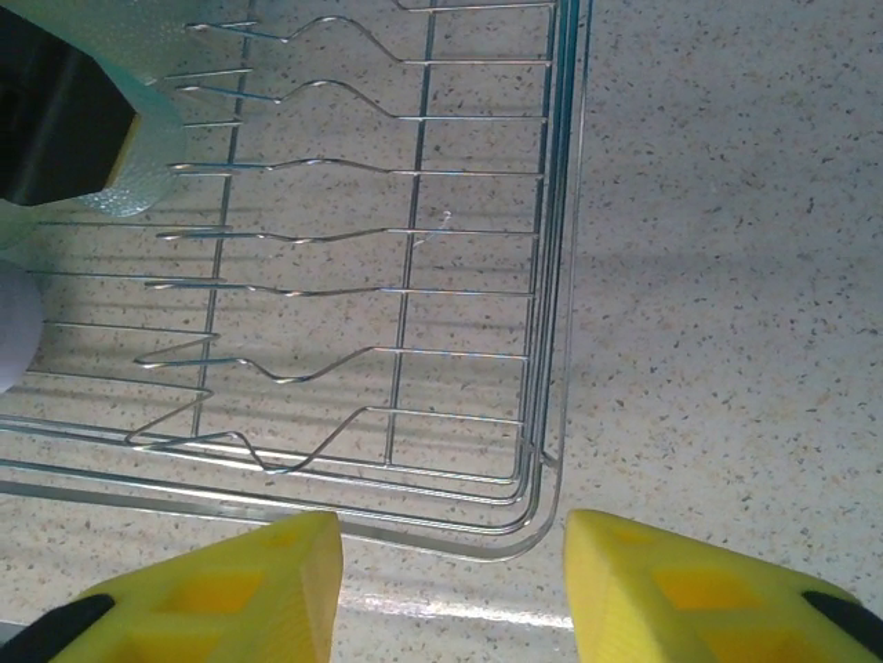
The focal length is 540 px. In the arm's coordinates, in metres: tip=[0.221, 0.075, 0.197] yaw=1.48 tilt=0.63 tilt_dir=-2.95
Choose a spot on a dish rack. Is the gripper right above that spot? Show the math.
Dish rack: pixel (338, 311)
Spot straight below the gripper: (518, 461)
Gap right in the image ~ -0.101 m
Gap up in the image ~ 0.079 m
Image right, in the arm's axes = (cos(yaw), sin(yaw)) = (cos(1.48), sin(1.48)) = (0.091, 0.996)
Image up, in the arm's axes = (-sin(yaw), cos(yaw)) = (-0.996, 0.091)
Move = gap right * image right + gap up * image up = -0.101 * (0.091, 0.996) + 0.079 * (-0.996, 0.091) = (-0.088, -0.093) m
Target = tip + move = (0.221, 0.075) + (-0.088, -0.093) = (0.133, -0.018) m
Distance to move = sqrt((-0.088)**2 + (-0.093)**2) = 0.128 m
Lined up (within 0.02 m)? 0.128 >= 0.02, so no
